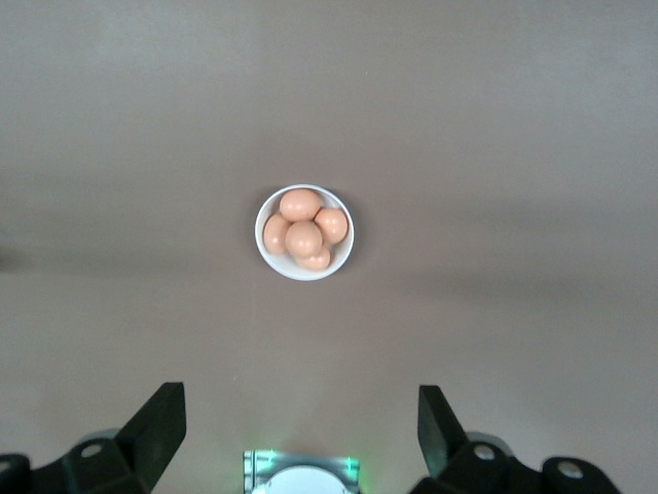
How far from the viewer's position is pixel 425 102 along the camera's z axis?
46.9cm

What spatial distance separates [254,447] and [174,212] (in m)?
0.407

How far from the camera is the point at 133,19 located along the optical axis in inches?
17.77

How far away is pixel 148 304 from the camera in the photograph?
1.888 feet

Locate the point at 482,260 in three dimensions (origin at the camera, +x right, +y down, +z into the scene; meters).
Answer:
(0.203, 0.016, 0.532)

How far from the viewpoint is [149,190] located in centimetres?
51.9

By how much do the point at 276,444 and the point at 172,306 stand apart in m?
0.287

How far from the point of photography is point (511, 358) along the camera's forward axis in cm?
58.0

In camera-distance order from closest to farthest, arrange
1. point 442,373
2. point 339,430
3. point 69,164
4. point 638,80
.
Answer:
point 638,80 < point 69,164 < point 442,373 < point 339,430

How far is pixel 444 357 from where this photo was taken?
58.4 cm

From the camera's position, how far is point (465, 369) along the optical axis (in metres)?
0.589

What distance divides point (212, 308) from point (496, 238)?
404 millimetres

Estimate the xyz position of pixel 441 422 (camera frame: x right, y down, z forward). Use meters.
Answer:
(0.033, 0.053, 0.120)

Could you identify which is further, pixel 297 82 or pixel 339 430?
pixel 339 430

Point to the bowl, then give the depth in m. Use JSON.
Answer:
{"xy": [342, 257], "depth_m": 0.492}

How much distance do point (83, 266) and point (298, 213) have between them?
331mm

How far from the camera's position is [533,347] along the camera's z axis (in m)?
0.572

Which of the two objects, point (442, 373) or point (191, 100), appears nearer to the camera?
point (191, 100)
